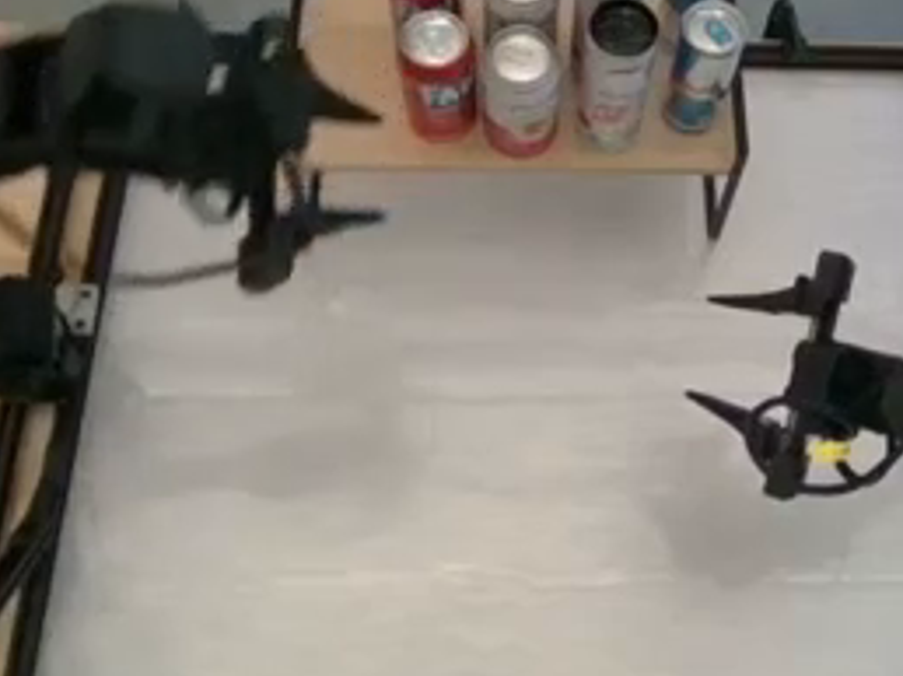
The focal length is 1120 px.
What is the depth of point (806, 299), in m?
0.806
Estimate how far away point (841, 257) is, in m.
0.792
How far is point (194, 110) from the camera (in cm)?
68.2
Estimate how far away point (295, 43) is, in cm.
73.1
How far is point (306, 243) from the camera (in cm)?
70.0
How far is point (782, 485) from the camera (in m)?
0.788
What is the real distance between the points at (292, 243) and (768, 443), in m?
0.374
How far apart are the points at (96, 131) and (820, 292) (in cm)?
49.4
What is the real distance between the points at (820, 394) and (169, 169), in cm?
43.9
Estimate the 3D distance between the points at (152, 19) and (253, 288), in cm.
18.1
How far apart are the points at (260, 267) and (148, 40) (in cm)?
15.4
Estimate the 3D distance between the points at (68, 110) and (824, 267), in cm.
50.9
